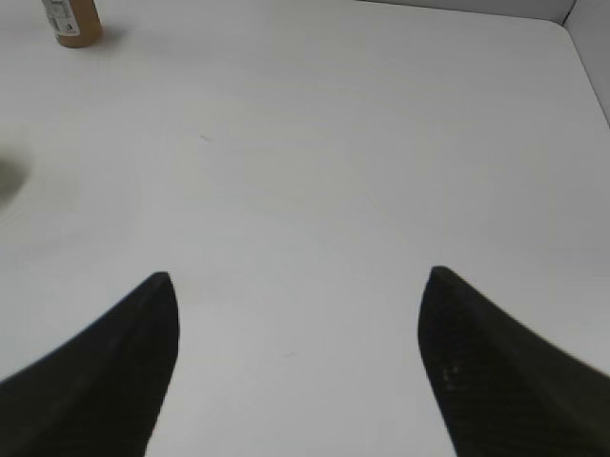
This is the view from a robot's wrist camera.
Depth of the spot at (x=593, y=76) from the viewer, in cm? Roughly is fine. 51 cm
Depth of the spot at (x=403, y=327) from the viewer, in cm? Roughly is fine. 33 cm
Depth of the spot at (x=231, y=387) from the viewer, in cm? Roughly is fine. 30 cm
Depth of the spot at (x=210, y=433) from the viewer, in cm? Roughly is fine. 29 cm
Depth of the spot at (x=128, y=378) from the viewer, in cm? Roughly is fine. 9 cm
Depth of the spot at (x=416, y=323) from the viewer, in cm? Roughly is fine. 34 cm
